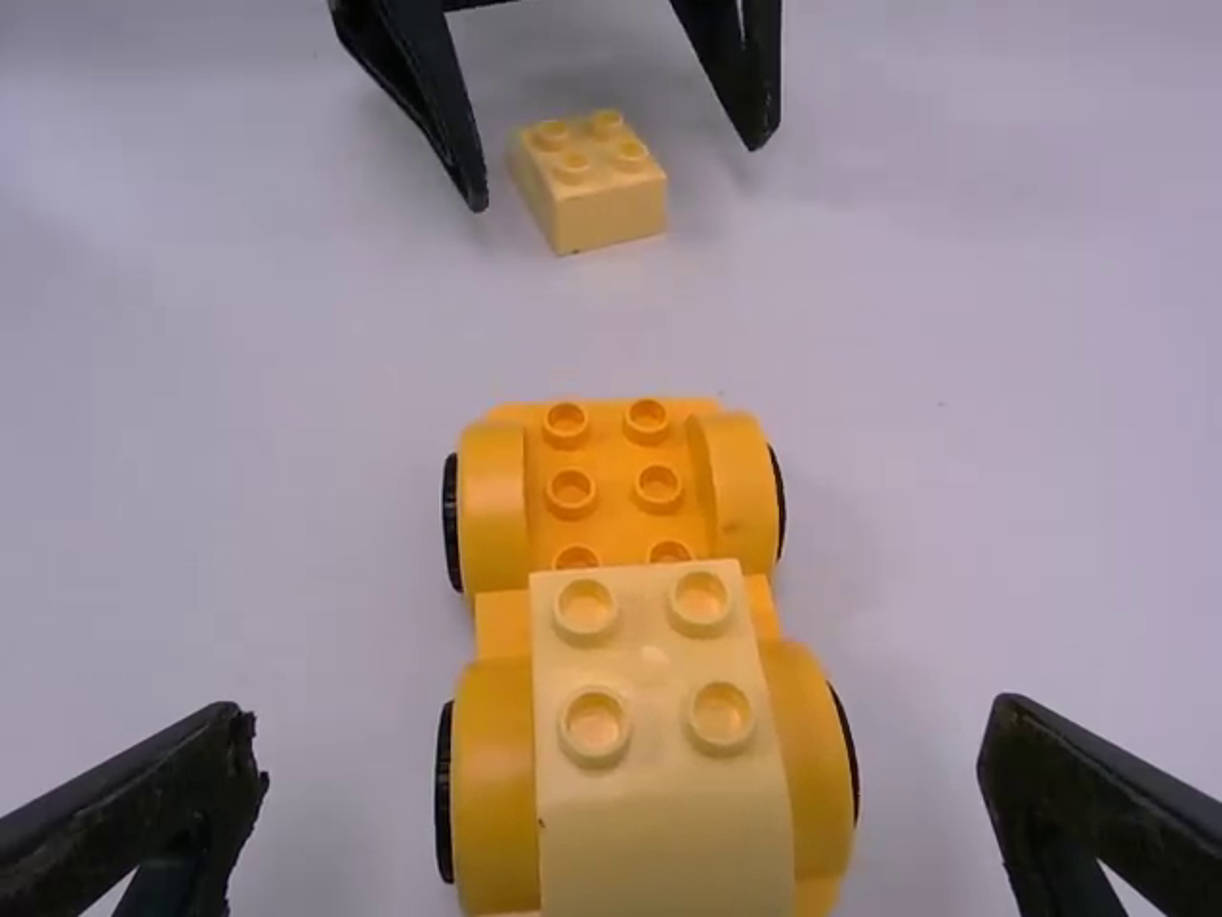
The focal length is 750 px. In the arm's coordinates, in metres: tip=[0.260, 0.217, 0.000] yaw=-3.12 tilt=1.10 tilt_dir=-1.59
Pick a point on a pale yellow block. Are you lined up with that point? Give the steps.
Pale yellow block: at (659, 767)
Where the gripper would land if it went straight down: (618, 742)
Gap right in the image ≈ 0.005 m
Gap up in the image ≈ -0.002 m
Image right, in the arm's axes = (cos(yaw), sin(yaw)) = (cos(-3.12), sin(-3.12)) = (-1.000, -0.022)
Image up, in the arm's axes = (-sin(yaw), cos(yaw)) = (0.022, -1.000)
Move = gap right × image right + gap up × image up = 0.005 × (-1.000, -0.022) + (-0.002) × (0.022, -1.000) = (-0.005, 0.002) m
New position = tip + move = (0.260, 0.217) + (-0.005, 0.002) = (0.255, 0.219) m
Distance to move = √((-0.005)² + 0.002²) = 0.005 m
Lined up (within 0.02 m)? 0.005 < 0.02, so yes
